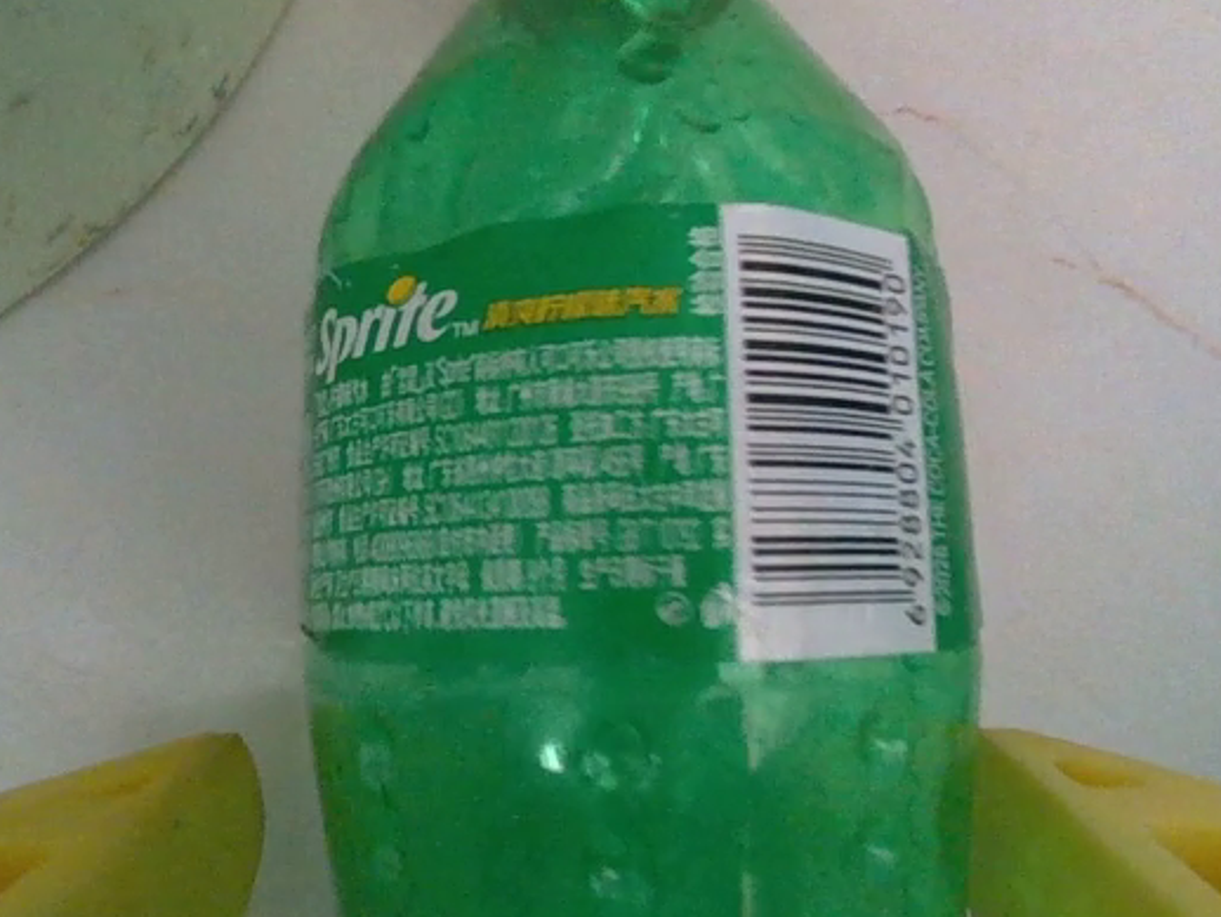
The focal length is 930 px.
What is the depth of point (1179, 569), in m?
0.134
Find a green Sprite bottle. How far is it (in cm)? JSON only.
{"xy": [635, 581], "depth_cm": 6.2}
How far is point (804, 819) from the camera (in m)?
0.062
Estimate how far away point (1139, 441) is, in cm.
13.7
